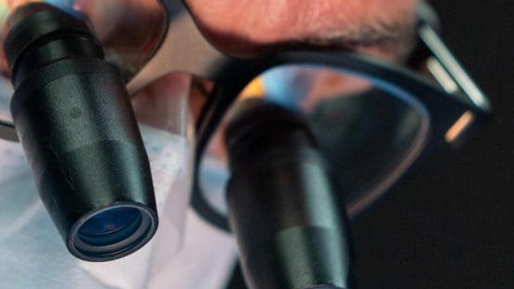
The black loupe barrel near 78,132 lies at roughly 35.9cm from the camera.
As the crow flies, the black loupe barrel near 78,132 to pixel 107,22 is 3.5cm.
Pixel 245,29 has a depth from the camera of 39.3cm.
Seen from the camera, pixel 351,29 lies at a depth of 40.5cm.
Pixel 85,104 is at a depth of 36.1cm.
